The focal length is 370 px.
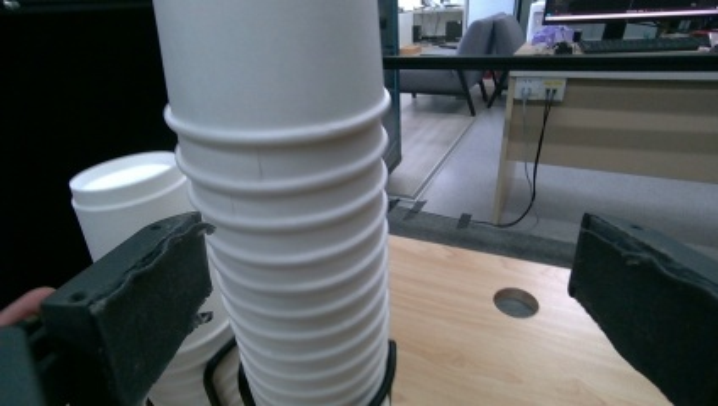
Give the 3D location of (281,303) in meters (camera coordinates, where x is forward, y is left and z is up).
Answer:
(0.153, 0.032, -0.042)

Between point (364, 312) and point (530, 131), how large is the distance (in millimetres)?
1488

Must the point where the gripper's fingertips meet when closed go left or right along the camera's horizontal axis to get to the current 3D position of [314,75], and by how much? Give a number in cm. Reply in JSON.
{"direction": "left", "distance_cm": 2.3}

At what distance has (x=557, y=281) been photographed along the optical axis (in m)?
0.455

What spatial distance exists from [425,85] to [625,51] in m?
2.134

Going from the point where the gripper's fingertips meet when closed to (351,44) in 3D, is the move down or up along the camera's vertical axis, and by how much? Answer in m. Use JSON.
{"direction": "up", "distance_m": 0.058}

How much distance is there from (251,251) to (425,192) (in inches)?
76.41

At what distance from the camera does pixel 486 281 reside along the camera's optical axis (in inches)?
18.29

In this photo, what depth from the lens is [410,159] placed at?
2448 mm

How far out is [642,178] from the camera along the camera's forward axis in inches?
78.18

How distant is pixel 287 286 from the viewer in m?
0.148

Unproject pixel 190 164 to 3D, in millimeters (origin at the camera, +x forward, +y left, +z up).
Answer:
(133, 61, 14)

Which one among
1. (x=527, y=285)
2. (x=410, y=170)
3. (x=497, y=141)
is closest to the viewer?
(x=527, y=285)

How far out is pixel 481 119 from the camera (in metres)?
3.082

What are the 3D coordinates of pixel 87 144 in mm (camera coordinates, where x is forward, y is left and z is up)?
(1020, 756, 162)

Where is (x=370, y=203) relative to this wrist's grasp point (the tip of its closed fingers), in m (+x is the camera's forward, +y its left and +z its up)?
(0.034, 0.004, 0.006)

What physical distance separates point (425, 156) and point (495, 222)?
0.882 meters

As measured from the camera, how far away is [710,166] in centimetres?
125.2

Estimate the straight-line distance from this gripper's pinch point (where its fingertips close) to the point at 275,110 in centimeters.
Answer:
5.0

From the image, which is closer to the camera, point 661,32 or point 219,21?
point 219,21

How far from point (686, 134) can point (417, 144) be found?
5.239 ft

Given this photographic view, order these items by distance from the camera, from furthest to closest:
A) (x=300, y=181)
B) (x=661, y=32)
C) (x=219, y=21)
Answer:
1. (x=661, y=32)
2. (x=300, y=181)
3. (x=219, y=21)

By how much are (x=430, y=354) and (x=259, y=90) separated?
34.1 centimetres

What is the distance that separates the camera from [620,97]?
1273 mm

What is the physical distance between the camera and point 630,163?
4.434 ft

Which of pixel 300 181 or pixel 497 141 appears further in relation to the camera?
pixel 497 141

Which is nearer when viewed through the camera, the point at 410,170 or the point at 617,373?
the point at 617,373
